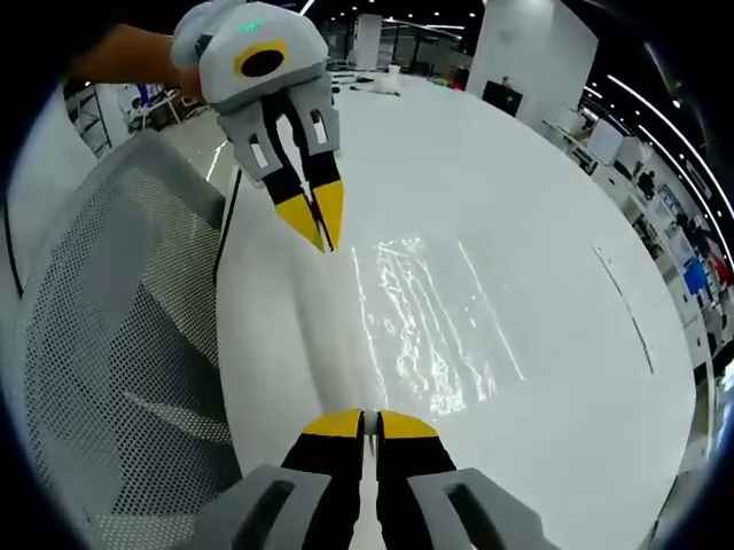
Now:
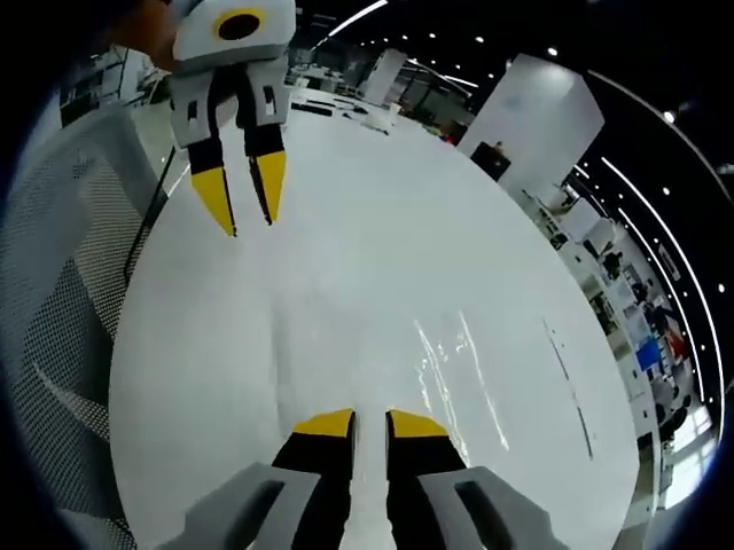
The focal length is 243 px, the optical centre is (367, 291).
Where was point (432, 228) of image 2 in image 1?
[470, 171]
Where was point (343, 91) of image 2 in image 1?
[333, 66]
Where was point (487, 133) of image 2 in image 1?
[491, 71]
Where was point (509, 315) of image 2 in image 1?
[557, 238]
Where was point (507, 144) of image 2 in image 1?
[513, 78]
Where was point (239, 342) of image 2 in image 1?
[339, 294]
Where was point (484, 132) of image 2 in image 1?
[487, 71]
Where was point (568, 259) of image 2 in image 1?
[602, 183]
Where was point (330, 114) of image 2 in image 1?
[339, 90]
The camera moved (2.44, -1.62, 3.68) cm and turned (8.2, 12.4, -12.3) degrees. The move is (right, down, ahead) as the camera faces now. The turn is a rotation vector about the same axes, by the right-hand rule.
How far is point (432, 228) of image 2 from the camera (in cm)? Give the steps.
Same point in image 1: (470, 171)
Lens distortion: too large to triangulate
Depth by eye ≈ 37.6 cm
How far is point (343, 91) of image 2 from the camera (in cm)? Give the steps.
Same point in image 1: (333, 66)
Lens distortion: too large to triangulate
Depth by eye ≈ 367.5 cm
